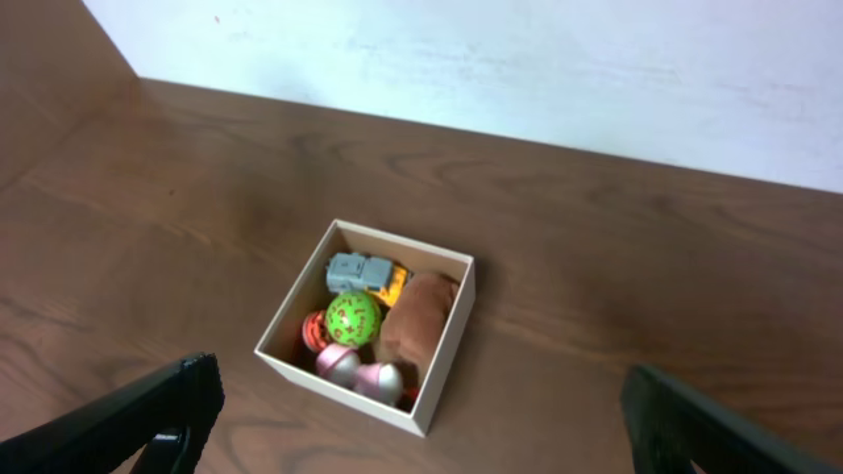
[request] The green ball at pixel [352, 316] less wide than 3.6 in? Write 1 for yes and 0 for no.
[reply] 1
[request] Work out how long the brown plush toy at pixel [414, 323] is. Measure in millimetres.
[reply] 103
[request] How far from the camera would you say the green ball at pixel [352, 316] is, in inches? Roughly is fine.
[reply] 19
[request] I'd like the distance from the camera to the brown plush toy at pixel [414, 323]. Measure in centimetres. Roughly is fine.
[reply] 47
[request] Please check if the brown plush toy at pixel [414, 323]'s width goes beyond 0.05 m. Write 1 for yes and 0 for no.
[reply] 1
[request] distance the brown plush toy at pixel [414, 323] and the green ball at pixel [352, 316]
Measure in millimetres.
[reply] 75
